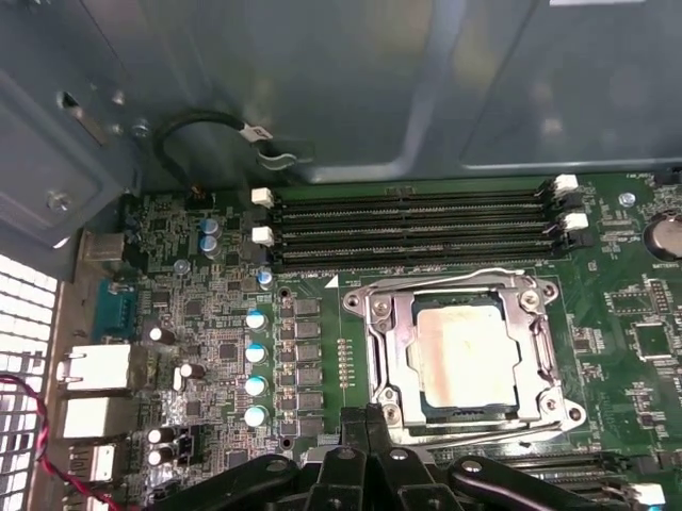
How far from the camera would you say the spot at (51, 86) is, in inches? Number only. 4.8
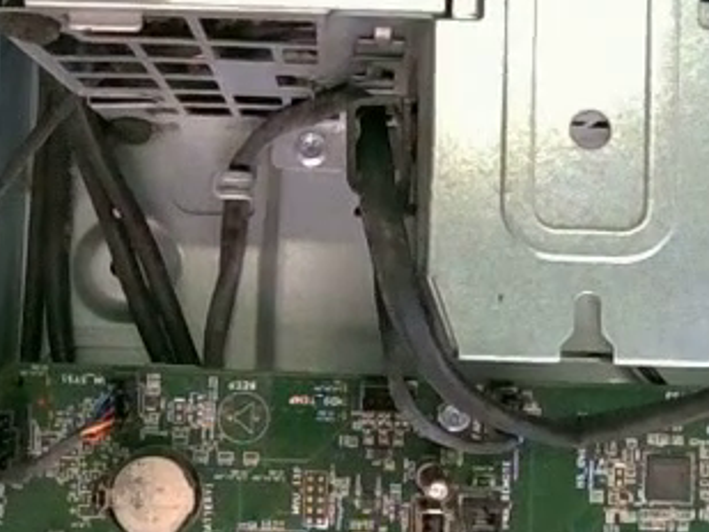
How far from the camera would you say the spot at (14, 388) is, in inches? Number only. 8.5
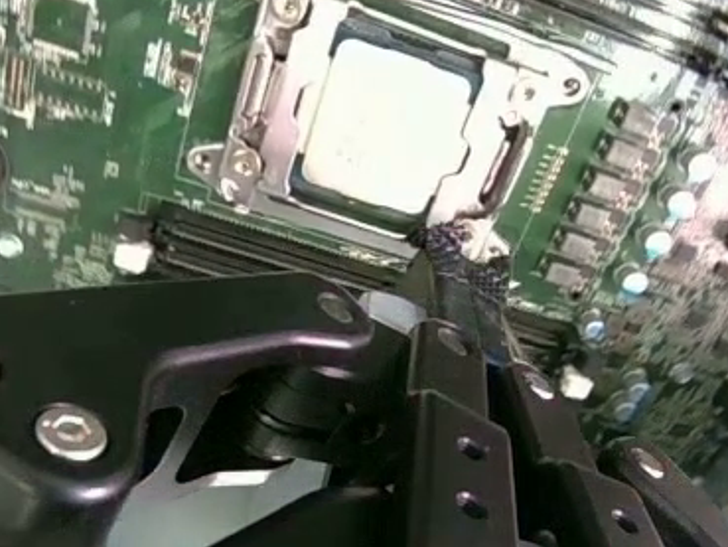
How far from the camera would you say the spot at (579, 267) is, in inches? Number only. 9.7
